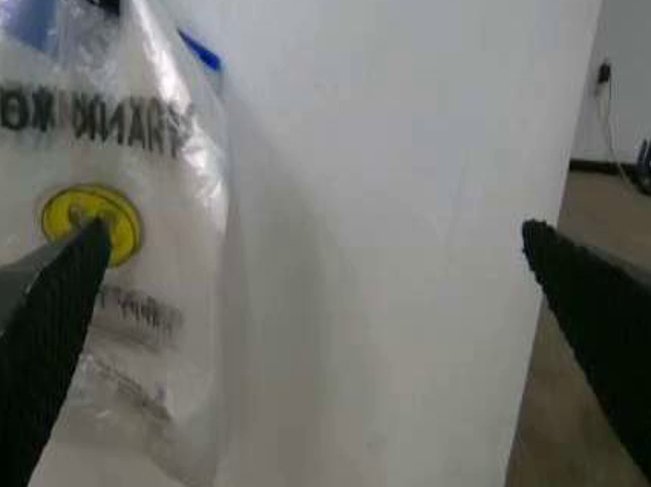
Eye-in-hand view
Q1. need distance the surface at (71,58) to the surface at (189,31)
A rough figure will do.
A1. 12 centimeters

Q2. Work out whether the surface at (71,58) or the surface at (153,481) is the more distant one.
A2. The surface at (153,481)

Q3. Depth check: is the surface at (397,472) in front of the surface at (189,31) from the camera's point of view? Yes or no?
A3. No

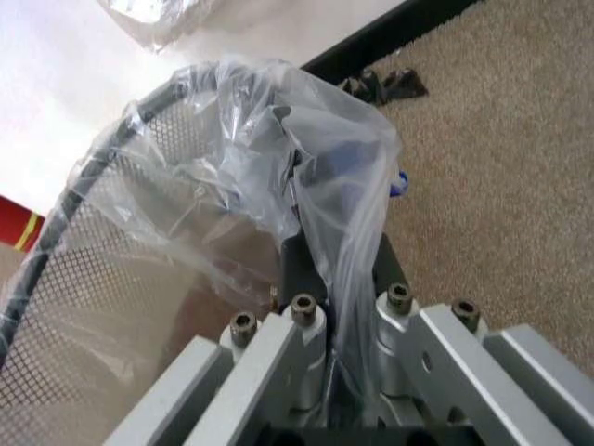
Q4. need distance the surface at (492,91) to the surface at (168,141)
A rough figure will do.
A4. 38 centimeters

Q5. Work out whether the surface at (418,128) or the surface at (303,88) is the more distant one.
A5. The surface at (418,128)

Q6. Depth check: is the surface at (492,91) in front of the surface at (168,141) from the camera's point of view? Yes or no?
A6. No

